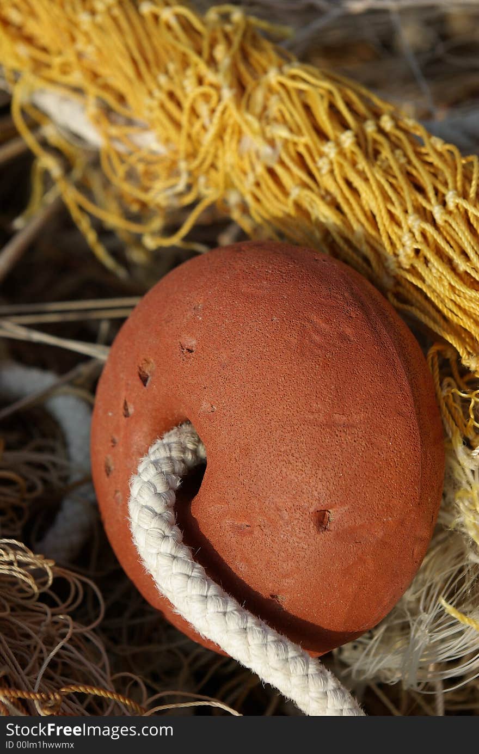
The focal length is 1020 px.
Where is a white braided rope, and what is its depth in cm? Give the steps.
Position in the image: (207, 593)
Opposite edges: (137, 473), (316, 715)
Size in the image = sqrt((316 - 137)^2 + (715 - 473)^2) = 301 px
Real size: about 7.3 cm
Depth = focal length * real size / size in the image = 1020 * 7.3 / 301 = 24.7 cm
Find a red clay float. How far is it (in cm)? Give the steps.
Position in the image: (278, 435)
Opposite edges: (200, 257), (363, 631)
Size in the image = sqrt((363 - 200)^2 + (631 - 257)^2) = 408 px
Real size: about 10.1 cm
Depth = focal length * real size / size in the image = 1020 * 10.1 / 408 = 25.2 cm
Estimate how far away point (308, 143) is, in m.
0.300
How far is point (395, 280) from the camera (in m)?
0.287
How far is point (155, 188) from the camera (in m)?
0.343
